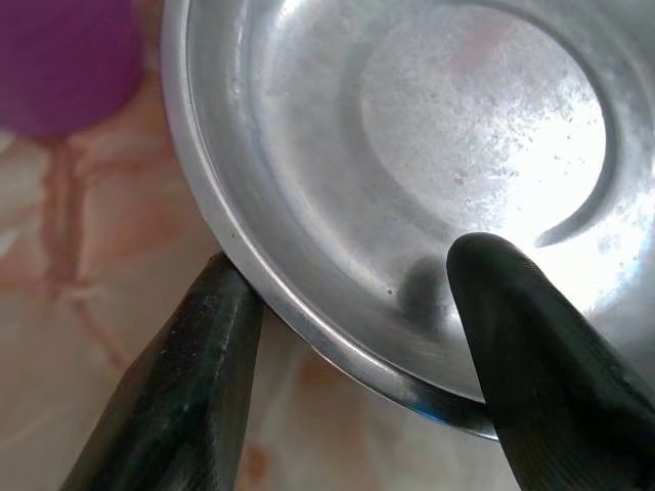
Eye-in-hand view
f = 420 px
- Which one is more distant from the lens: the point at <224, 222> or the point at <568, 222>?
- the point at <568, 222>
- Along the camera's viewing axis, how much farther is the point at <526, 16> than the point at <99, 347>?
- 3.5 centimeters
- The point at <128, 157> is how far from the camera?
- 11.9 centimeters
- Check if the point at <295, 311> is closer to camera than the point at <553, 380>.
- no
- What is the true 3D distance from the point at <526, 16> to the point at <224, 222>?
- 12.6 centimeters
